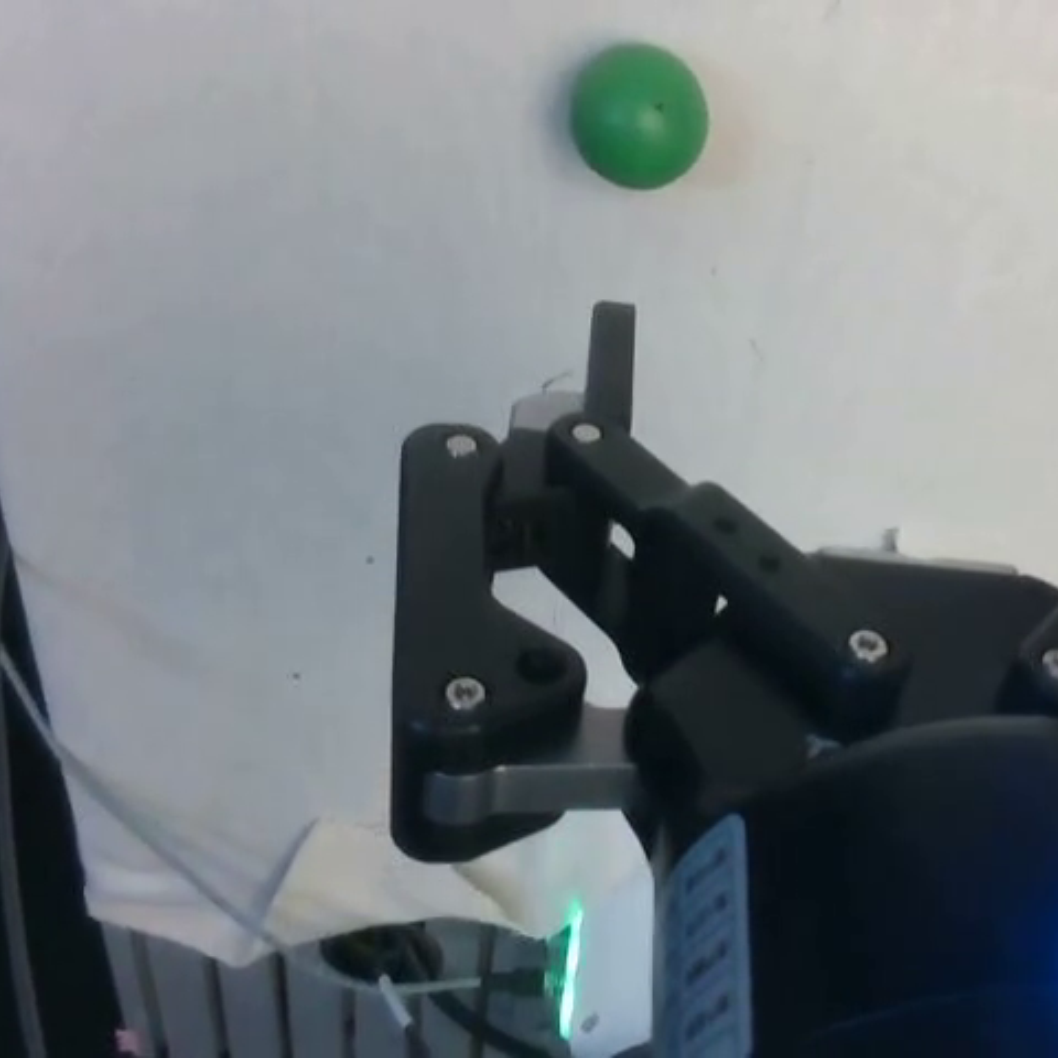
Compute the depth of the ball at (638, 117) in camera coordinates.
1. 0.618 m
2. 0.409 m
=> 2
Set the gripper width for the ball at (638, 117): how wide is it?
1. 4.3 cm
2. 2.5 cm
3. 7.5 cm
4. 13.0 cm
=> 1
